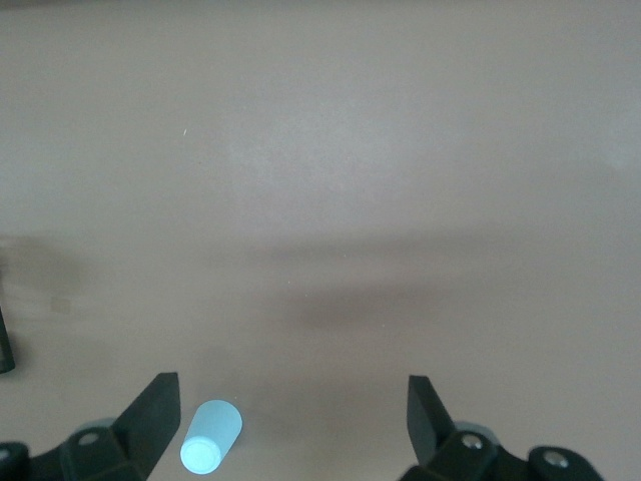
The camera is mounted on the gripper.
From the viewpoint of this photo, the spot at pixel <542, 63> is 0.527 m away.
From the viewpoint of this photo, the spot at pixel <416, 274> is 0.569 m away.
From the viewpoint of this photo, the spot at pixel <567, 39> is 0.523 m away.
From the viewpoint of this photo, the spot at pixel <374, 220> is 0.561 m away.
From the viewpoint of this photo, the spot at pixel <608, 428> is 0.592 m away.
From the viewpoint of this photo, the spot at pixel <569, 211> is 0.552 m away.
